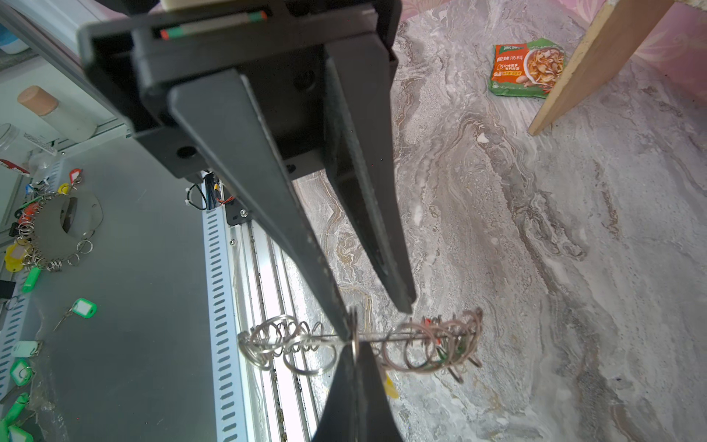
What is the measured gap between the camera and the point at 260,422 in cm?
31.7

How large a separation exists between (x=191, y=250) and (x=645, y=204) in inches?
27.83

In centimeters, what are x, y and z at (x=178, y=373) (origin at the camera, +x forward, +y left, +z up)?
(35.7, 25.5, -21.3)

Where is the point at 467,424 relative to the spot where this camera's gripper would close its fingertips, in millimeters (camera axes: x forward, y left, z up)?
(190, -129, -174)

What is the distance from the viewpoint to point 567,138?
0.409 meters

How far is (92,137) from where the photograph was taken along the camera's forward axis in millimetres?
627

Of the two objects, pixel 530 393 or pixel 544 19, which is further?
pixel 544 19

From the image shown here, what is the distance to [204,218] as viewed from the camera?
18.18 inches

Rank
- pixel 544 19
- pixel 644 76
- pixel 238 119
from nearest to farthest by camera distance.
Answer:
pixel 238 119, pixel 644 76, pixel 544 19

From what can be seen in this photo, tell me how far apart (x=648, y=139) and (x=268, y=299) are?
2.076 ft

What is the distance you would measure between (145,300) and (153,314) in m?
0.032

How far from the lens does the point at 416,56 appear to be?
21.60 inches

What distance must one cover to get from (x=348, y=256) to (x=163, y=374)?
311mm

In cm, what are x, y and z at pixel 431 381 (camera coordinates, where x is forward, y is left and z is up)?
(30.5, -9.3, -19.1)

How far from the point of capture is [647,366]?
0.915 ft

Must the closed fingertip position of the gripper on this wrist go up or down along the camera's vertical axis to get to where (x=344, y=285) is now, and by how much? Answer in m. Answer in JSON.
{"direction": "down", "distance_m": 0.048}

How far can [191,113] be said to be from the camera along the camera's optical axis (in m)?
0.067

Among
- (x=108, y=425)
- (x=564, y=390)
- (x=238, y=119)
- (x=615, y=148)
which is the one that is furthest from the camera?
(x=615, y=148)

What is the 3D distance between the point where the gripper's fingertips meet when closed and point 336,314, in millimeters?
30

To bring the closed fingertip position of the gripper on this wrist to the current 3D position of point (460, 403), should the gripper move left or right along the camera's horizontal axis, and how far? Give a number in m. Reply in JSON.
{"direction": "right", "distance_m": 0.125}

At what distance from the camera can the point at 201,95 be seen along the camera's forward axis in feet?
0.223

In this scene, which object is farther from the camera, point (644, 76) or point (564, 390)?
point (644, 76)

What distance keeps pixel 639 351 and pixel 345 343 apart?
40.3cm

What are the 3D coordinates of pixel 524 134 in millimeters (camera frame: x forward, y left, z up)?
(424, -290, 129)

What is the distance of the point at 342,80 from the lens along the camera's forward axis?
78 mm

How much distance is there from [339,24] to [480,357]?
356 mm

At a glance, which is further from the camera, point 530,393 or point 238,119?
point 530,393
